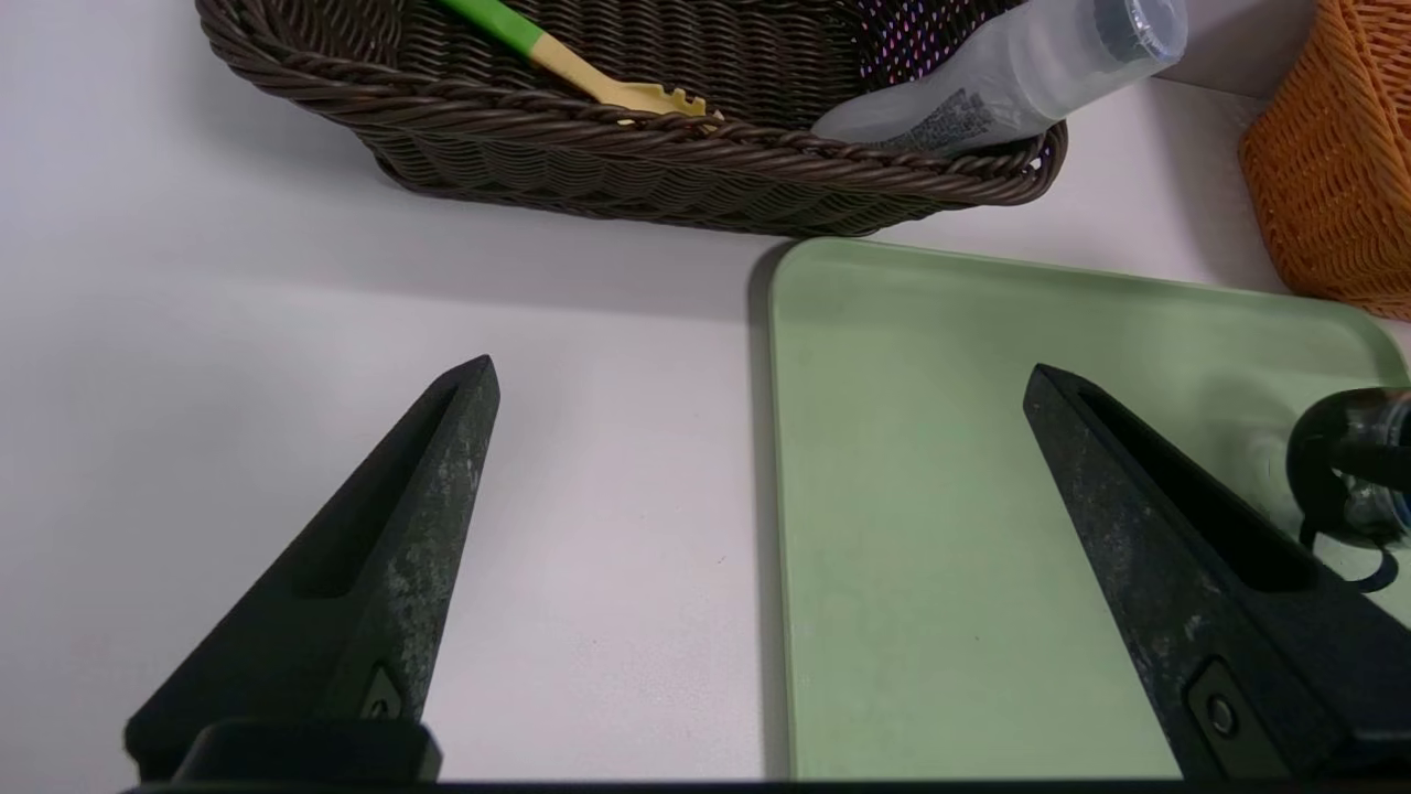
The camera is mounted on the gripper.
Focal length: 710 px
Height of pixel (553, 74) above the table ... 0.021 m
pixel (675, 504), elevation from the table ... 0.000 m
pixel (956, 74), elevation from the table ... 0.106 m
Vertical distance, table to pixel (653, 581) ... 0.000 m
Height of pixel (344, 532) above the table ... 0.188 m
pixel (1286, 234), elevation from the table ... 0.017 m
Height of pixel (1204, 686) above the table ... 0.208 m
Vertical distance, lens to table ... 0.278 m
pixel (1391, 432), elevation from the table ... 0.064 m
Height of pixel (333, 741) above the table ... 0.208 m
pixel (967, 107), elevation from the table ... 0.104 m
